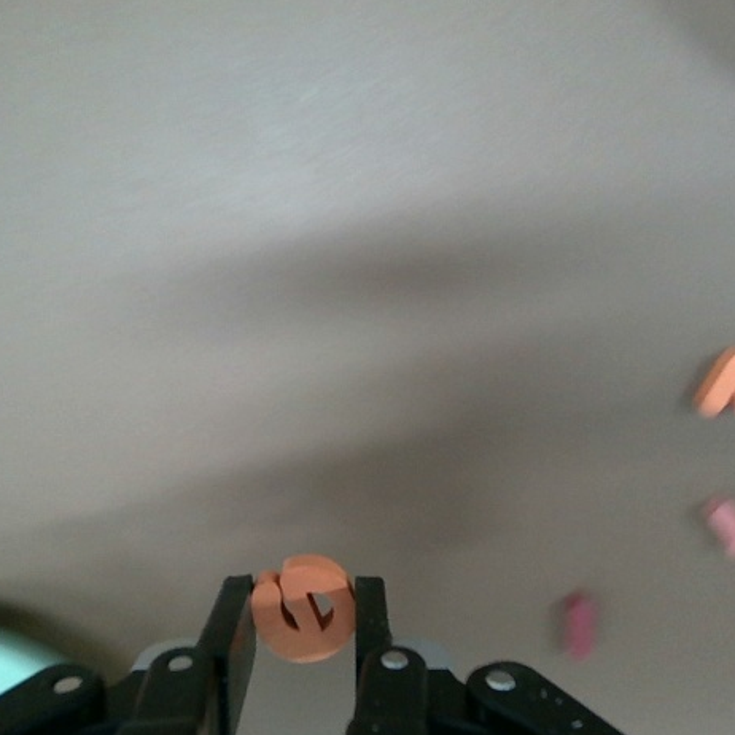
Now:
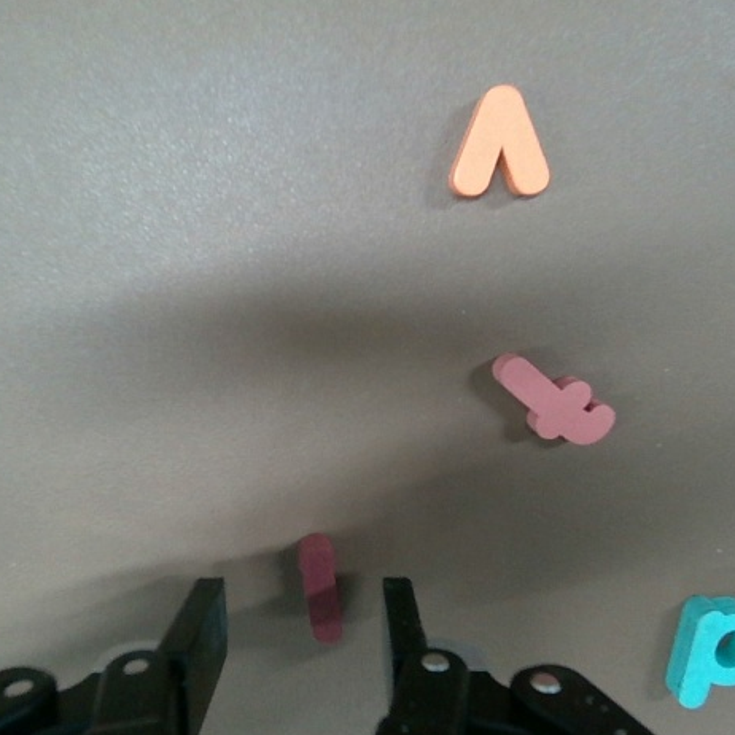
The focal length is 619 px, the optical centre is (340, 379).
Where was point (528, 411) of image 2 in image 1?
[724, 531]
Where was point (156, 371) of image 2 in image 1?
[497, 490]
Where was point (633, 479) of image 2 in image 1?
out of view
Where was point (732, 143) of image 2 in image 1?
out of view
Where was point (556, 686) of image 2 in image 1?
on the gripper
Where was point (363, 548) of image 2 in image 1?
[602, 602]
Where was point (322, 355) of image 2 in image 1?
[599, 488]
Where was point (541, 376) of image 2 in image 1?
out of view
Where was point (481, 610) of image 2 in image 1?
[670, 646]
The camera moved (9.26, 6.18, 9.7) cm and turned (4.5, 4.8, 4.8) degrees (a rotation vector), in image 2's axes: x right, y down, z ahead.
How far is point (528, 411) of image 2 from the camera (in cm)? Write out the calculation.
Same point in image 1: (724, 531)
Lens distortion: small
Without the rotation = (724, 531) rotated by (-4.5, -4.8, -4.8) degrees = (675, 545)
Disparity in x = 675 - 528 = 147 px
Pixels from centre = 675 - 340 = 335 px
Depth = (focal length · move right - pixels from centre · move ahead) / disparity = (619 · 9.26 - 335 · 9.7) / 147 = (5731.94 - 3249.5) / 147 = 2482.44 / 147 = 16.9 cm
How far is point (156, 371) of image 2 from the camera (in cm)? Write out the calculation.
Same point in image 1: (497, 490)
Lens distortion: small
Without the rotation = (497, 490) rotated by (-4.5, -4.8, -4.8) degrees = (456, 527)
Disparity in x = 456 - 156 = 300 px
Pixels from centre = 456 - 340 = 116 px
Depth = (focal length · move right - pixels from centre · move ahead) / disparity = (619 · 9.26 - 116 · 9.7) / 300 = (5731.94 - 1125.2) / 300 = 4606.74 / 300 = 15.4 cm
